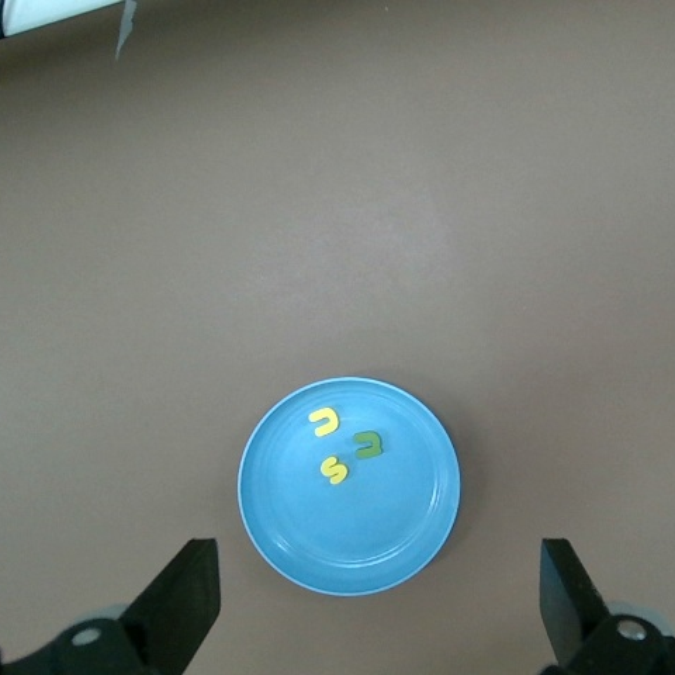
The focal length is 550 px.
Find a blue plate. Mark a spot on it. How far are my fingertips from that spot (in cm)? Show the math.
Where the fingertips would meet: at (382, 549), depth ~ 16.4 cm
Blue plate: at (348, 481), depth ~ 50.1 cm
Ahead = object depth - fingertip depth = 50.1 - 16.4 = 33.7 cm
Right of the fingertips ~ -5.3 cm
Down from the fingertips ~ 6.5 cm
Distance = sqrt(ahead**2 + right**2 + down**2) = sqrt(33.7**2 + (-5.3)**2 + 6.5**2) = 34.7 cm
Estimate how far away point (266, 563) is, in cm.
50.7
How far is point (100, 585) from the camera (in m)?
0.50
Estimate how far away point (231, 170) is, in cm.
49.4
